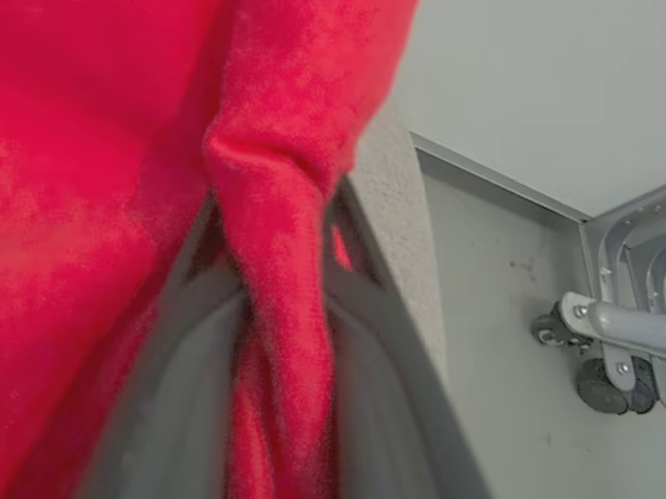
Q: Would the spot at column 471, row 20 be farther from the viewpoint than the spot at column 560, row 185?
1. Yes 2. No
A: 2.
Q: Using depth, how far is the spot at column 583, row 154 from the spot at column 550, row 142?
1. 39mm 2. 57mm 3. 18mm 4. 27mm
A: 2.
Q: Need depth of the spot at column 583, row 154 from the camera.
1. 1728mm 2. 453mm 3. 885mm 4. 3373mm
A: 3.
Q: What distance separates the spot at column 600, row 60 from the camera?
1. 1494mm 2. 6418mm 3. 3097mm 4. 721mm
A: 4.
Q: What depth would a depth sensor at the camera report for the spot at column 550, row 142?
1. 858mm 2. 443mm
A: 1.
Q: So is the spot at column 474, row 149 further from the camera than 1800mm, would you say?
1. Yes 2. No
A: 2.
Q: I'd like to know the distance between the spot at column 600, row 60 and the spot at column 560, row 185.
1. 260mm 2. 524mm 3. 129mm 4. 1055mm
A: 1.
